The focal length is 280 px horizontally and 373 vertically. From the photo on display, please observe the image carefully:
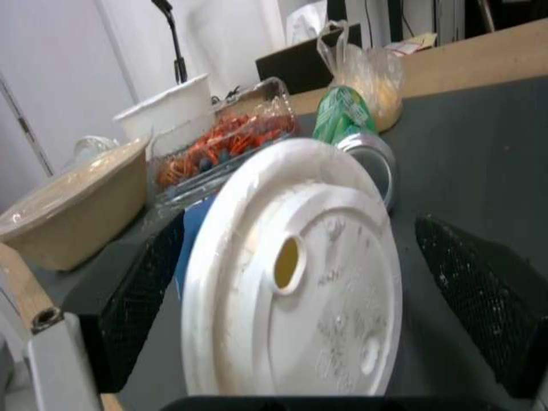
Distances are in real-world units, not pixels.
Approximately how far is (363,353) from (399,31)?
128.7 cm

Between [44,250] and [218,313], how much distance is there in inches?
12.94

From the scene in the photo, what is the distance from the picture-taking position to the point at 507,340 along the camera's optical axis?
0.074 meters

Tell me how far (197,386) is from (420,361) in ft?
0.317

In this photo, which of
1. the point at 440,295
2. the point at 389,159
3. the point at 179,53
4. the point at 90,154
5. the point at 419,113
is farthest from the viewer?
the point at 179,53

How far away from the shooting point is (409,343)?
0.129 metres

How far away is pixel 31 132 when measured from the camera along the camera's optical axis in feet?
3.858

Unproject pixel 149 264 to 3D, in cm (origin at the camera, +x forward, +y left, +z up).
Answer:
(9.2, 4.2, -1.4)

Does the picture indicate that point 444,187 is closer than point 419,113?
Yes

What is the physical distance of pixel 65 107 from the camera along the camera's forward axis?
48.02 inches

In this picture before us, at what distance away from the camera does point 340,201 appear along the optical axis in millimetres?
91

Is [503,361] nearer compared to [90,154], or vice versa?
[503,361]

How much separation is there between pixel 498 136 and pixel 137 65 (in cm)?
134.4

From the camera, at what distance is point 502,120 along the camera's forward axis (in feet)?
0.811

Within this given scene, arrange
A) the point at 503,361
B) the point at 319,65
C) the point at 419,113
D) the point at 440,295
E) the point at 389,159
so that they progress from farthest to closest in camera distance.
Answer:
1. the point at 319,65
2. the point at 419,113
3. the point at 389,159
4. the point at 440,295
5. the point at 503,361

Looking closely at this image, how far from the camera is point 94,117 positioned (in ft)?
4.197

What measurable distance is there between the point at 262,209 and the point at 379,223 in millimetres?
45

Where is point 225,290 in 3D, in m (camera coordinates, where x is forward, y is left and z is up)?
(0.083, 0.015, -0.019)

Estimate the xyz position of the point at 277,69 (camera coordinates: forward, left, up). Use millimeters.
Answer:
(652, -5, 244)

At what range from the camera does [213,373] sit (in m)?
0.081

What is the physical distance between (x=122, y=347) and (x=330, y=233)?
2.59 inches

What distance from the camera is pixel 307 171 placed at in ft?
0.314

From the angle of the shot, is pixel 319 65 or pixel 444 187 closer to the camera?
pixel 444 187
